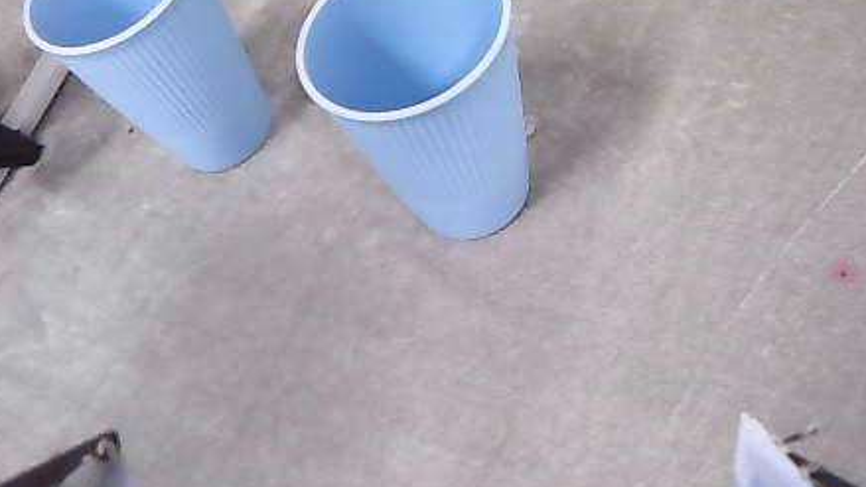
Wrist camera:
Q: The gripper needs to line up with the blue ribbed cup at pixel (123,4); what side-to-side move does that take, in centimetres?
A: left by 15.4
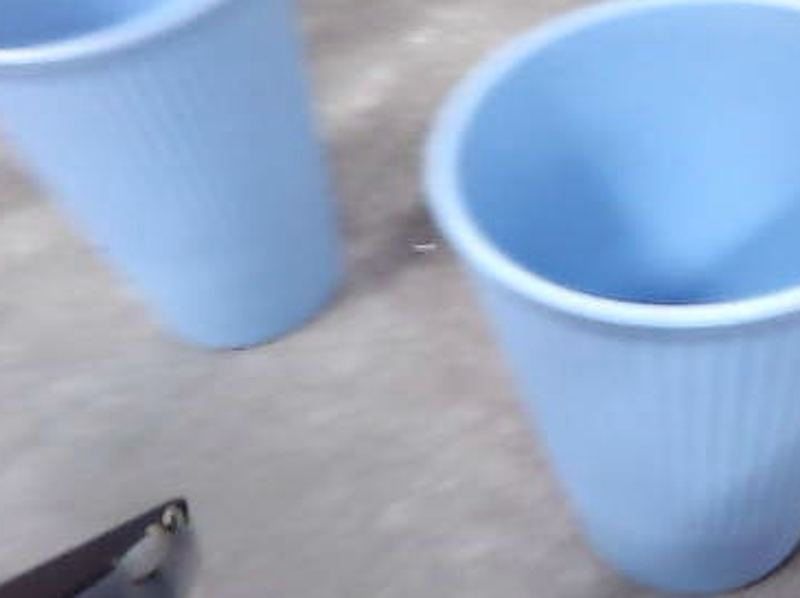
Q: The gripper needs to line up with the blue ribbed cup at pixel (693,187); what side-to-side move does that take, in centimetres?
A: right by 3.1
